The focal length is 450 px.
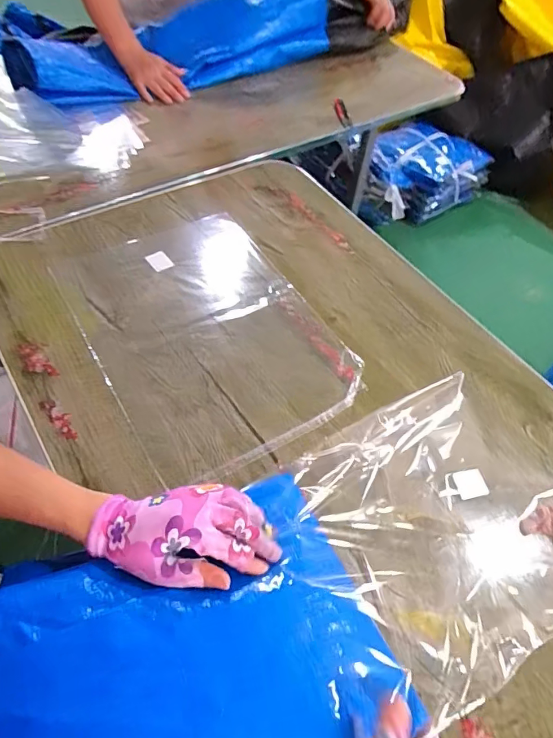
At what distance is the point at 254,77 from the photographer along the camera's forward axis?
111.6cm

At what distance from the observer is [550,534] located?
476mm

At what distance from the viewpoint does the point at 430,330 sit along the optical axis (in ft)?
2.159

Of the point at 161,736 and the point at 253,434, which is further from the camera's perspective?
the point at 253,434

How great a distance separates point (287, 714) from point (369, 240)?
0.683 m

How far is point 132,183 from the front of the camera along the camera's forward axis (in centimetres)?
84.5

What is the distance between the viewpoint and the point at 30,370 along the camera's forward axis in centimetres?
56.6

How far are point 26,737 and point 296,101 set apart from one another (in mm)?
1257

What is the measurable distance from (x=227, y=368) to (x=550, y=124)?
161.1cm

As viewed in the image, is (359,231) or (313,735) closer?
(313,735)

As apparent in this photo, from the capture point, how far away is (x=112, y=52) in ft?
3.349

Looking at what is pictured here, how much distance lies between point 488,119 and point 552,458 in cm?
147.4

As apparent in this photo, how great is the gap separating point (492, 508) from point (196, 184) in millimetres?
701

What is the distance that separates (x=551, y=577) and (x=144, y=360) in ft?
1.737

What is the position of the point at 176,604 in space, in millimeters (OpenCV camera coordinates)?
(-79, 188, 333)

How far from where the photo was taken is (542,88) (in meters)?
1.557

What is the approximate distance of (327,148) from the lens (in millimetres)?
1424

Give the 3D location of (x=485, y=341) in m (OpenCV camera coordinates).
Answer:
(0.292, -0.034, 0.649)

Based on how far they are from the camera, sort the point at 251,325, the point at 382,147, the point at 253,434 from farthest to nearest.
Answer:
the point at 382,147
the point at 251,325
the point at 253,434

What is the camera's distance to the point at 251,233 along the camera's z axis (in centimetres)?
75.5

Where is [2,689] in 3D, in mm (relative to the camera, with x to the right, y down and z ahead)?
(-193, 226, 285)

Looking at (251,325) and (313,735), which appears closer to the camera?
(313,735)

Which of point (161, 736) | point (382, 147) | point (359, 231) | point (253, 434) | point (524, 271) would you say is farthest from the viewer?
point (382, 147)
